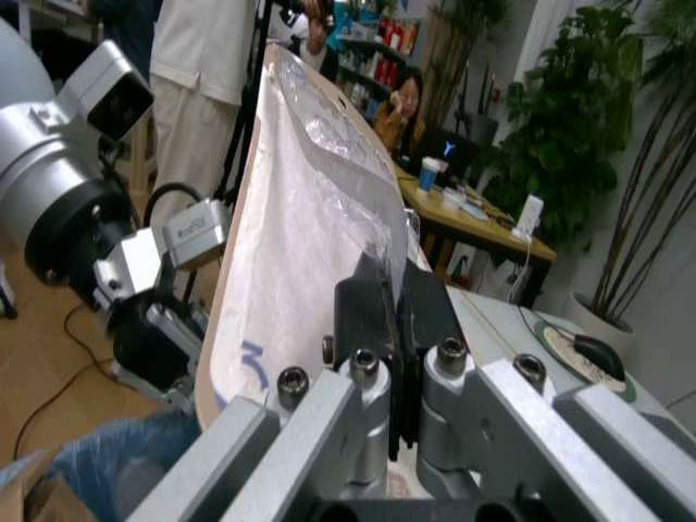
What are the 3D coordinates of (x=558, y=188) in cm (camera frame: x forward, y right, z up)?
(243.9, 149.2, 39.0)

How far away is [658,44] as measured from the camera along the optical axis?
2188 mm

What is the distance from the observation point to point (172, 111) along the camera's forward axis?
3.550 feet

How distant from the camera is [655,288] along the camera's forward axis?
7.356 feet

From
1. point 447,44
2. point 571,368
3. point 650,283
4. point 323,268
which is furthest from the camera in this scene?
point 447,44

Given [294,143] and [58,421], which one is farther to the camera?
[58,421]

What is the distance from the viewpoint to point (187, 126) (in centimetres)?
110.1

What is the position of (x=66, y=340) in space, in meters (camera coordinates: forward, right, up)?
(1.386, -1.100, -0.230)

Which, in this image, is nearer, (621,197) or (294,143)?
(294,143)

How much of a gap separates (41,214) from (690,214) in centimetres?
297.7

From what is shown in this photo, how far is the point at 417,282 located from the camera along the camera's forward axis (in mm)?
119

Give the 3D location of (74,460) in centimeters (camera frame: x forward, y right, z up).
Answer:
(19.8, -15.3, -8.4)

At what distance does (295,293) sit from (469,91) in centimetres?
391.9

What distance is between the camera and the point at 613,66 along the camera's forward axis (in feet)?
7.45

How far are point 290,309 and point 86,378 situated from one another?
152.7 centimetres

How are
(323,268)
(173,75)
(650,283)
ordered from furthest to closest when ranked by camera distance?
(650,283) > (173,75) > (323,268)

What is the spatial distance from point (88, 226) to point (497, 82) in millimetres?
3672

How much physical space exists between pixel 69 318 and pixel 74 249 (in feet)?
5.32

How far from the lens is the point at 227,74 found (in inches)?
42.71

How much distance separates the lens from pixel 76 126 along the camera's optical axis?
226 mm

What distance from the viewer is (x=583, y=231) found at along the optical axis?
277.4 cm

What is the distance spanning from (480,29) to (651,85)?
5.135 feet

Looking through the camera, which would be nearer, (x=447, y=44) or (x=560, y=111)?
(x=560, y=111)
